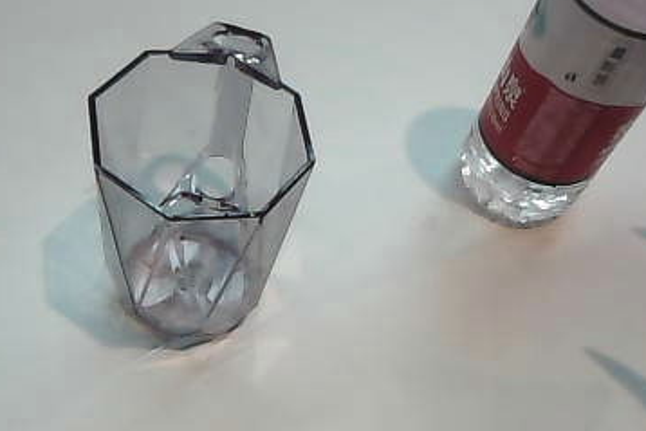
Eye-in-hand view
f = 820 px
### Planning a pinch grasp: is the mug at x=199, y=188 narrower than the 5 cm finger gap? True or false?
false

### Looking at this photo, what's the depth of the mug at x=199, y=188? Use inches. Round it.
15 in

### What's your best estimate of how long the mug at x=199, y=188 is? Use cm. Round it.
12 cm

